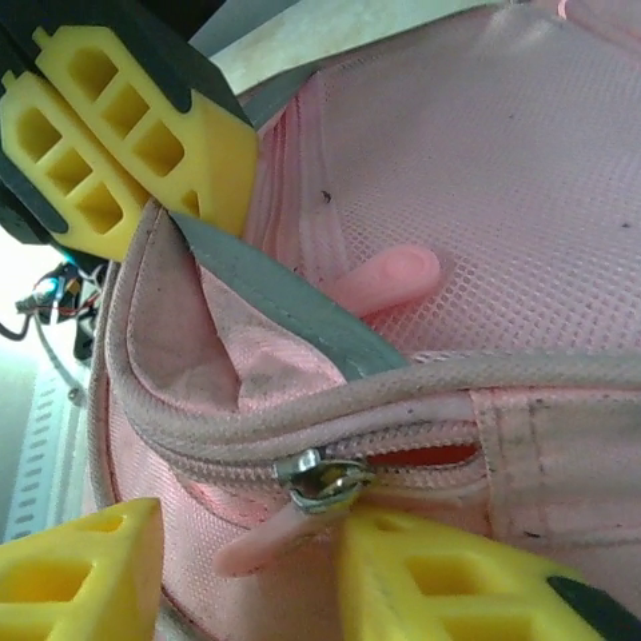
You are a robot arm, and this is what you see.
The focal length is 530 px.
lateral delta fingertips to the metal zip slider near 322,481
1.0 cm right
distance camera the metal zip slider near 322,481
7.5 cm
Using the camera on my hand, how far up or down is the metal zip slider near 322,481 from where I point?
2.0 cm up
